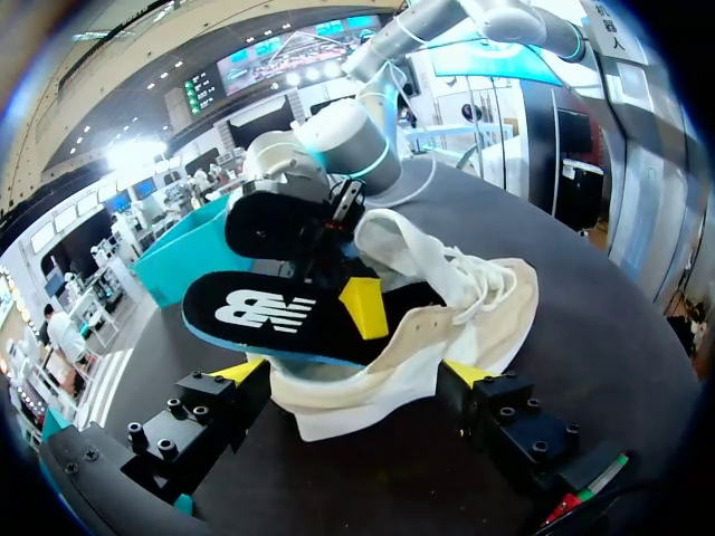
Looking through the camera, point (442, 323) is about 147 millimetres away.
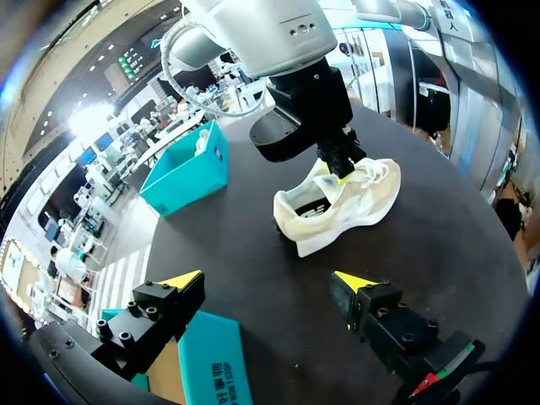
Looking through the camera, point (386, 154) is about 397 millimetres away.
